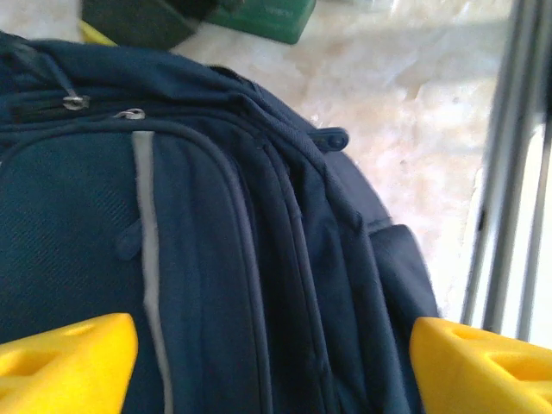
closer to camera (the surface at (350,93) vs the surface at (74,70)): the surface at (74,70)
3D distance between the surface at (168,75) and the surface at (396,128): 20 cm
spatial distance the surface at (350,93) to the surface at (74,70): 22 cm
the surface at (375,80) distance from viewpoint: 31 cm
